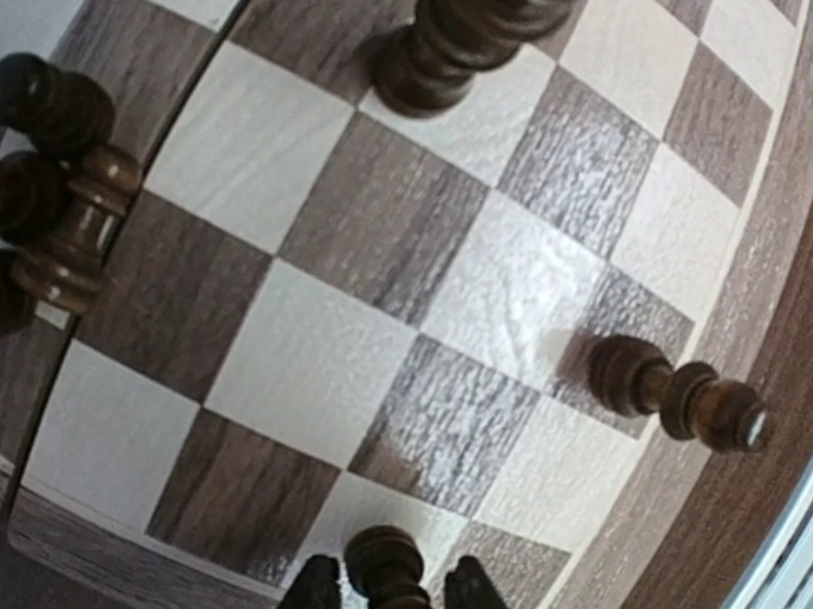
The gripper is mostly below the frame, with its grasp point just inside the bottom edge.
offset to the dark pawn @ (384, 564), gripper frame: Left: 0.2 cm, up: 0.0 cm and forward: 0.4 cm.
